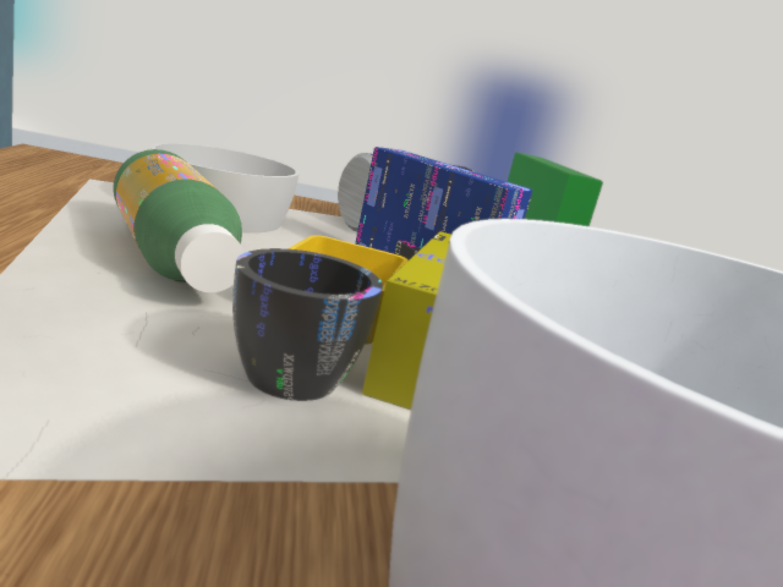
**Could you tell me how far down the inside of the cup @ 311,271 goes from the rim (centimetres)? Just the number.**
4

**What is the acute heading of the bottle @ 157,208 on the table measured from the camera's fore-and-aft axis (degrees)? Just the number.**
34

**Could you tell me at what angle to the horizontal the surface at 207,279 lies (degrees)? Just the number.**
90

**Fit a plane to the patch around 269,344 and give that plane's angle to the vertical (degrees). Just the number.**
11

